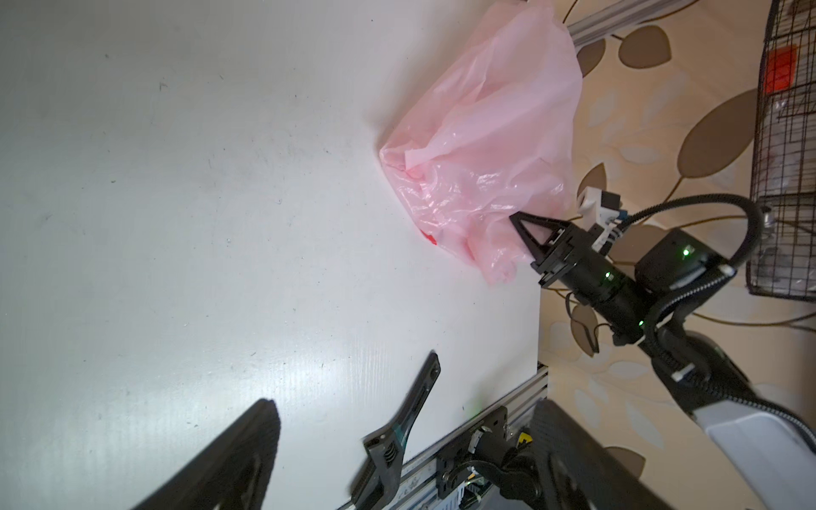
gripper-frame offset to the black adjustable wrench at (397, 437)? Left by 12mm, down by 270mm and forward by 162mm
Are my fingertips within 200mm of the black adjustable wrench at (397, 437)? No
